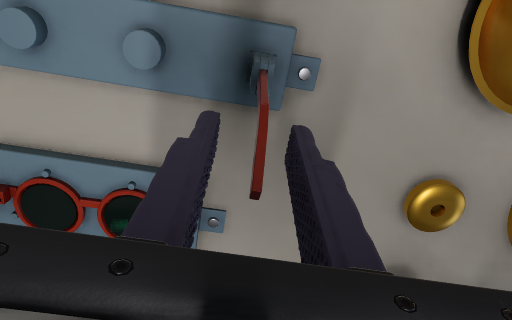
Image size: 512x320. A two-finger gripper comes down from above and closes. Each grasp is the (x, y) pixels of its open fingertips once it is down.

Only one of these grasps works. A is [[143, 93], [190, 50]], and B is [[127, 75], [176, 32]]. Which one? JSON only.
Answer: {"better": "B", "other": "slips"}

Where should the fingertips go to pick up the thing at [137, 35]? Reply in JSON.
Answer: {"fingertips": [[130, 13], [161, 82]]}

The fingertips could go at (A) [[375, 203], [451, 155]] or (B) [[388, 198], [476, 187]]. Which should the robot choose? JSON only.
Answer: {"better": "B", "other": "slips"}

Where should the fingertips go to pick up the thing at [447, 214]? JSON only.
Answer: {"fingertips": [[396, 226], [468, 178]]}

